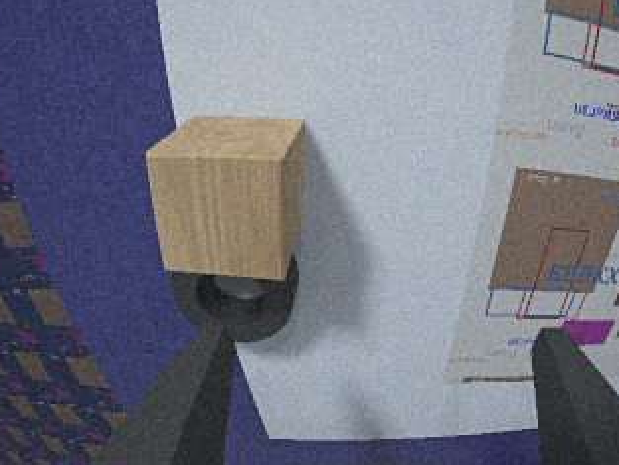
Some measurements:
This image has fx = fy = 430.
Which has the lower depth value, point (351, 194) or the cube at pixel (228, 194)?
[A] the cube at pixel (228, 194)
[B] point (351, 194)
[A]
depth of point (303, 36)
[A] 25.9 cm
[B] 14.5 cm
[B]
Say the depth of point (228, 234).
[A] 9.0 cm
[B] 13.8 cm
[B]
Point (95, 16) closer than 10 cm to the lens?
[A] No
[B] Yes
[A]
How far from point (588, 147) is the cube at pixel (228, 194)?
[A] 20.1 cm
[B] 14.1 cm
[B]
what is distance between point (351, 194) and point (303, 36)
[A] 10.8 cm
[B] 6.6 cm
[B]
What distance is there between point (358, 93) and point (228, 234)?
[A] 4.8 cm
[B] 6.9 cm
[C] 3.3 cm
[B]
